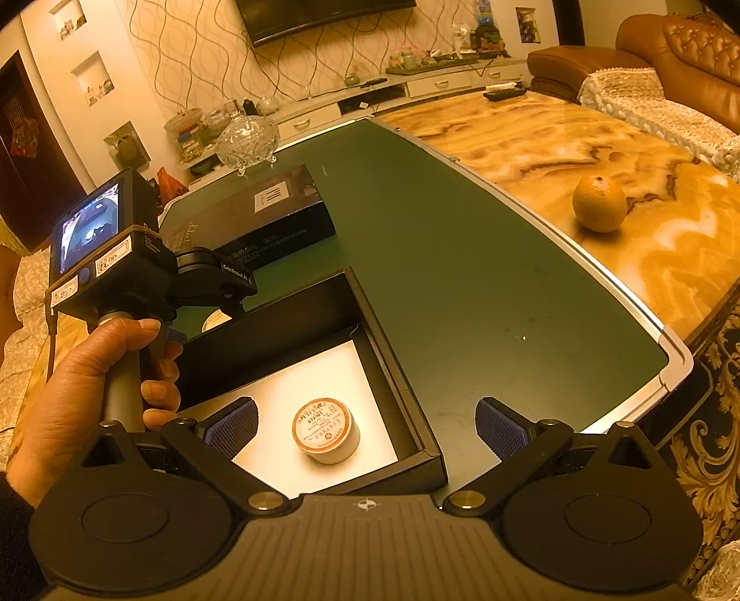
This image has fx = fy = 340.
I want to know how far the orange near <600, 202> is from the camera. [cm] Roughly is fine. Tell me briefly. From where the picture was taken, the orange near <600, 202> is about 28 cm away.
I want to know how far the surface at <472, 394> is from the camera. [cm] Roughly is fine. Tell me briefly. From where the picture was taken, the surface at <472, 394> is about 23 cm away.
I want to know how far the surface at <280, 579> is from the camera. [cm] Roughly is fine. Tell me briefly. From where the picture was taken, the surface at <280, 579> is about 4 cm away.
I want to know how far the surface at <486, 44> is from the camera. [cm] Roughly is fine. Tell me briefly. From where the picture was taken, the surface at <486, 44> is about 182 cm away.
